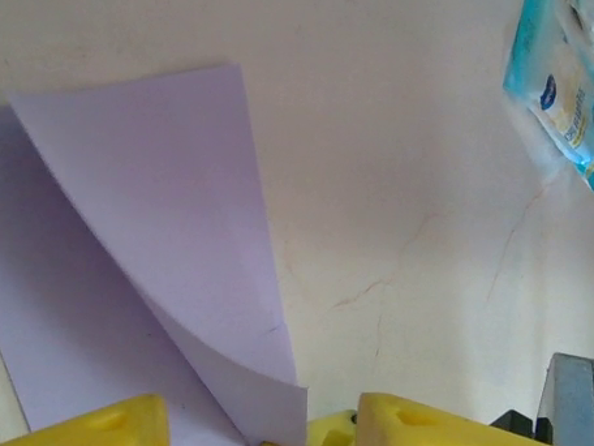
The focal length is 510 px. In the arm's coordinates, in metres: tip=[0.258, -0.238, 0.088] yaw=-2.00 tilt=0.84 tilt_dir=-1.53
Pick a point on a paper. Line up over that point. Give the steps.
Paper: pixel (84, 339)
Going straight down, the gripper lands at: (79, 335)
Gap right in the image ~ 0.002 m
Gap up in the image ~ -0.001 m
Image right, in the arm's axes = (cos(yaw), sin(yaw)) = (cos(-2.00), sin(-2.00)) = (-0.416, -0.909)
Image up, in the arm's axes = (-sin(yaw), cos(yaw)) = (0.909, -0.416)
Move = gap right * image right + gap up * image up = 0.002 * (-0.416, -0.909) + (-0.001) * (0.909, -0.416) = (-0.002, -0.001) m
Goal = tip + move = (0.258, -0.238) + (-0.002, -0.001) = (0.256, -0.239) m
Distance to move = sqrt((-0.002)**2 + (-0.001)**2) = 0.002 m
Already lined up (within 0.02 m)? 0.002 < 0.02, so yes
